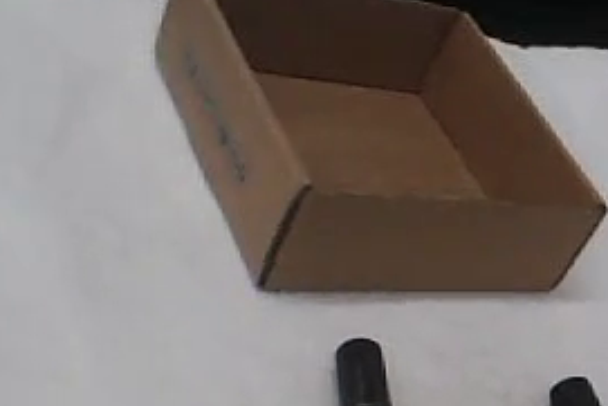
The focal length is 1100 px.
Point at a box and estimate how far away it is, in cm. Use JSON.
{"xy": [378, 146], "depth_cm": 51.6}
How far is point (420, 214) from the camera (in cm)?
41.2
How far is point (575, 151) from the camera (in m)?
0.59
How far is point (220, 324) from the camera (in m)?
0.39
